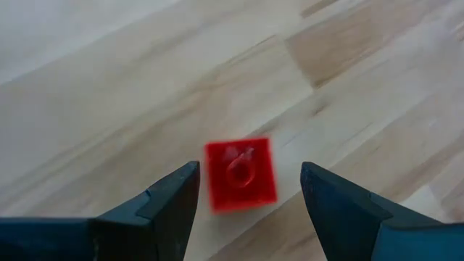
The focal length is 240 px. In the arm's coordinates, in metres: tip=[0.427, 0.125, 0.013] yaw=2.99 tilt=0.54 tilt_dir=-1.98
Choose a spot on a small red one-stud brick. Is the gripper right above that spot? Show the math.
Small red one-stud brick: at (241, 176)
Going straight down, the gripper lands at: (252, 173)
Error right in the picture ≈ -0.006 m
Error up in the picture ≈ -0.001 m
Picture right, in the arm's axes = (cos(yaw), sin(yaw)) = (cos(2.99), sin(2.99)) = (-0.989, 0.151)
Picture up, in the arm's axes = (-sin(yaw), cos(yaw)) = (-0.151, -0.989)
Move = error right × picture right + error up × picture up = -0.006 × (-0.989, 0.151) + (-0.001) × (-0.151, -0.989) = (0.006, 0.000) m
New position = tip + move = (0.427, 0.125) + (0.006, 0.000) = (0.433, 0.125) m
Distance to move = √(0.006² + 0.000²) = 0.006 m
Lined up (within 0.02 m)? 0.006 < 0.02, so yes
